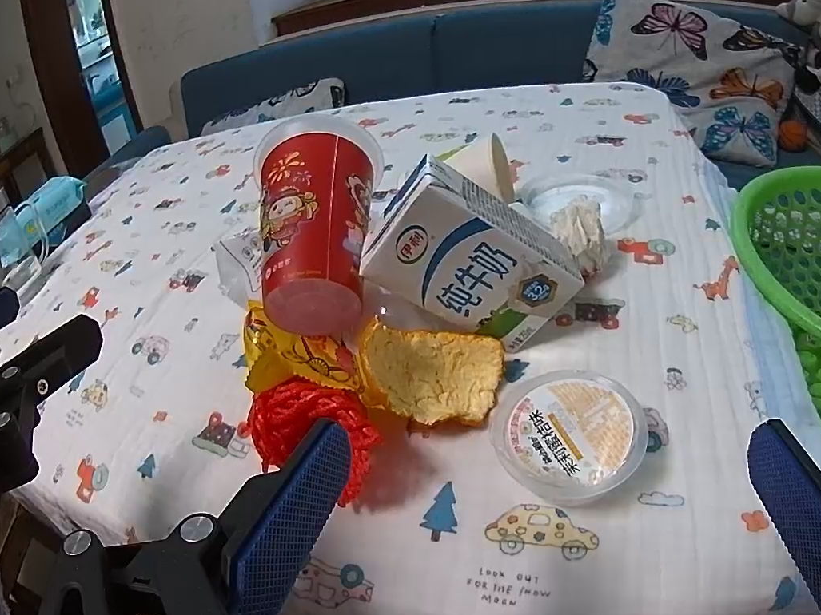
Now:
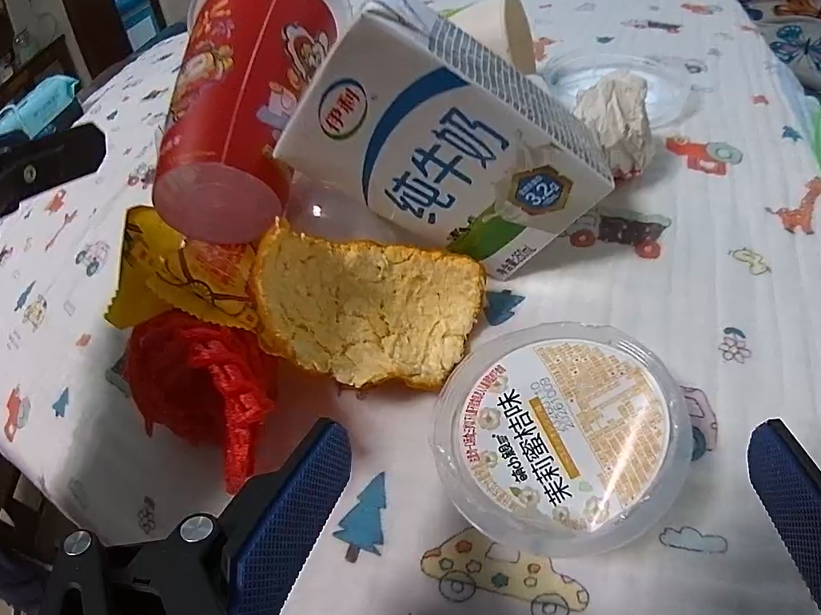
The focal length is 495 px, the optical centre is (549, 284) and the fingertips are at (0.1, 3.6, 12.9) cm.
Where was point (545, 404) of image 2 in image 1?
[557, 417]
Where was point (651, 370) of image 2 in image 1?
[619, 393]
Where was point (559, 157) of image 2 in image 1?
[548, 269]
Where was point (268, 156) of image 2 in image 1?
[354, 274]
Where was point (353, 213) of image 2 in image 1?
[408, 312]
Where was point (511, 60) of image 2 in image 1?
[503, 195]
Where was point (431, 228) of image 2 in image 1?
[466, 319]
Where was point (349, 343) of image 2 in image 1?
[418, 399]
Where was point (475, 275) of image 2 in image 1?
[497, 349]
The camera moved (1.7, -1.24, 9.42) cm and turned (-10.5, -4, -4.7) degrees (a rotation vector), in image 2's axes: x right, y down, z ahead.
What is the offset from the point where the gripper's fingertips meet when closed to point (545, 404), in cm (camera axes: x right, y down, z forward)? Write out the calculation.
Same point in image 1: (557, 417)
Lens distortion: small
Corrected for the turn = (557, 417) rotated by (10.5, 4, 4.7) degrees = (584, 325)
Disparity in y = 325 - 404 = -79 px
Pixels from centre = 325 - 284 = 41 px
Depth = (focal length · move down - pixels from centre · move ahead) / disparity = (495 · (-1.24) - 41 · 9.42) / (-79) = (-613.8 - 386.22) / (-79) = -1000.02 / (-79) = 12.7 cm
Right of the camera = (x - centre x) · depth / focal length = (545 - 549) · 12.7 / 495 = -0.1 cm
Down from the camera = (y - centre y) · depth / focal length = (404 - 284) · 12.7 / 495 = 3.1 cm
Offset = (right, down, depth) - fingertips = (-0.1, 3.1, 12.7) - (0.1, 3.6, 12.9) = (-0.2, -0.5, -0.2) cm
Would the fingertips close on that exact spot? yes
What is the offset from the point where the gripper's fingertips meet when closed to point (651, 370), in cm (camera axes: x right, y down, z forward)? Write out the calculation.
Same point in image 1: (619, 393)
Lens distortion: small
Corrected for the turn = (619, 393) rotated by (10.5, 4, 4.7) degrees = (647, 308)
Disparity in y = 308 - 370 = -62 px
Pixels from centre = 308 - 284 = 24 px
Depth = (focal length · move down - pixels from centre · move ahead) / disparity = (495 · (-1.24) - 24 · 9.42) / (-62) = (-613.8 - 226.08) / (-62) = -839.88 / (-62) = 13.5 cm
Right of the camera = (x - centre x) · depth / focal length = (651 - 549) · 13.5 / 495 = 2.8 cm
Down from the camera = (y - centre y) · depth / focal length = (370 - 284) · 13.5 / 495 = 2.3 cm
Offset = (right, down, depth) - fingertips = (2.8, 2.3, 13.5) - (0.1, 3.6, 12.9) = (2.7, -1.3, 0.6) cm
Would the fingertips close on that exact spot? maybe
